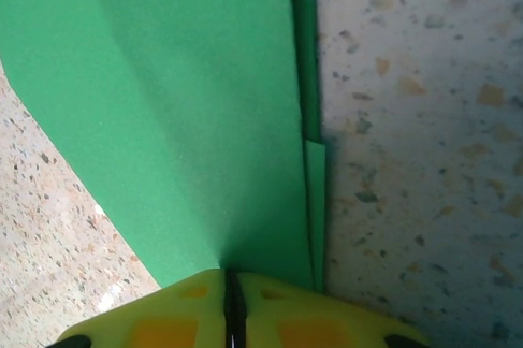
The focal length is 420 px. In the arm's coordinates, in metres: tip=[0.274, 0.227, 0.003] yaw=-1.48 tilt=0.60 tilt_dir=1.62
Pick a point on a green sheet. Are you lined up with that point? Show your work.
Green sheet: at (140, 4)
Where the gripper would land if lowered vertically: (238, 290)
Error right in the image ≈ -0.019 m
Error up in the image ≈ 0.061 m
Image right, in the arm's axes = (cos(yaw), sin(yaw)) = (cos(-1.48), sin(-1.48)) = (0.091, -0.996)
Image up, in the arm's axes = (-sin(yaw), cos(yaw)) = (0.996, 0.091)
Move = error right × image right + error up × image up = -0.019 × (0.091, -0.996) + 0.061 × (0.996, 0.091) = (0.059, 0.024) m
Target = tip + move = (0.274, 0.227) + (0.059, 0.024) = (0.333, 0.251) m
Distance to move = √(0.059² + 0.024²) = 0.064 m
Lined up (within 0.02 m)? 0.064 ≥ 0.02, so no
